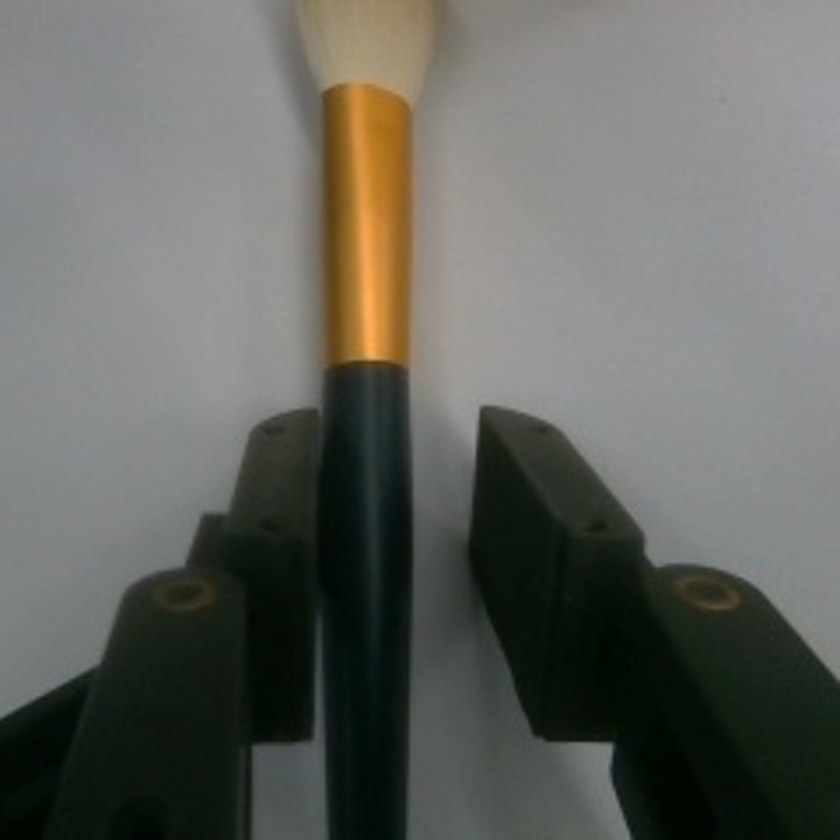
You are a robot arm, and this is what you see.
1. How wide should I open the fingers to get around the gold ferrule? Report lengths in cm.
1.1 cm
